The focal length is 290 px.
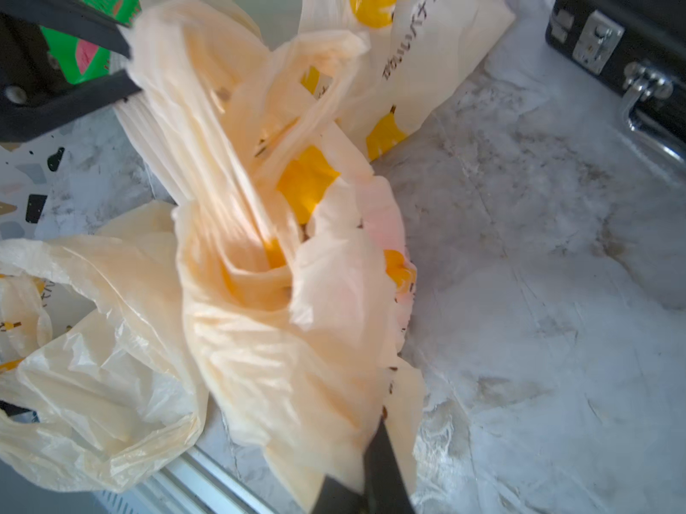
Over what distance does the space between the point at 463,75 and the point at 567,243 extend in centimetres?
18.0

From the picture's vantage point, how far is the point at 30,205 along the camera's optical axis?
24.39 inches

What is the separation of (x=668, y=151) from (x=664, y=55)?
6.8 cm

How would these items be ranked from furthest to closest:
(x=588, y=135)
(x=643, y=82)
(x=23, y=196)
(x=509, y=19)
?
(x=23, y=196) > (x=509, y=19) > (x=588, y=135) > (x=643, y=82)

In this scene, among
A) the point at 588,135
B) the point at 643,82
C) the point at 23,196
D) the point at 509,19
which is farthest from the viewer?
the point at 23,196

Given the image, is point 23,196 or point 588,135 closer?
point 588,135

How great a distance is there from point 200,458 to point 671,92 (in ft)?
1.770

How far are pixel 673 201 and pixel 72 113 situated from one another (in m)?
0.388

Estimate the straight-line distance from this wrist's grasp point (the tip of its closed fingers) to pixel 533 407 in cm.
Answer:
20.9

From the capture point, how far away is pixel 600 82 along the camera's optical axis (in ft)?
0.768

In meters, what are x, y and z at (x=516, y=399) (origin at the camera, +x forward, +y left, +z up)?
(0.232, -0.145, -0.111)

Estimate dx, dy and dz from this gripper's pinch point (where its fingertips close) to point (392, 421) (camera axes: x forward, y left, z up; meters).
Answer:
(-0.006, -0.008, 0.003)

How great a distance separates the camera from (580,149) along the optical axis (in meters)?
0.237

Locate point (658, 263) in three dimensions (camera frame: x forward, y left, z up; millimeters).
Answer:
(206, -245, -5)

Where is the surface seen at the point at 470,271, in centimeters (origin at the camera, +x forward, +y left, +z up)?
(26.0, -11.8, -1.3)

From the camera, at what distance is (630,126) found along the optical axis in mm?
219

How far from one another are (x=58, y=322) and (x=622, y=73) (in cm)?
66.6

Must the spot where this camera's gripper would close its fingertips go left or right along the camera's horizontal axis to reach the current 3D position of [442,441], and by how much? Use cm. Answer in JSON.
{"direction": "right", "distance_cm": 8.1}

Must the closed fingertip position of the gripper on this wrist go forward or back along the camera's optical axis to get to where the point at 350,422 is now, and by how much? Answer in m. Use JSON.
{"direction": "back", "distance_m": 0.018}

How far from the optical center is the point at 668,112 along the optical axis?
19.6cm

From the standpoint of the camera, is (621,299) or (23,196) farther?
(23,196)

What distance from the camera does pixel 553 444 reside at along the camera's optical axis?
0.217m

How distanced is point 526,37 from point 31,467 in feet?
2.189

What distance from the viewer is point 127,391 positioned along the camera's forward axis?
36.3 cm

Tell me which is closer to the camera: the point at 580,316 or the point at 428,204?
the point at 580,316

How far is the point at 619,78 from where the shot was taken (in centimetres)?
21.3

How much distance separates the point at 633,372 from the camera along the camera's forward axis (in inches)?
8.01
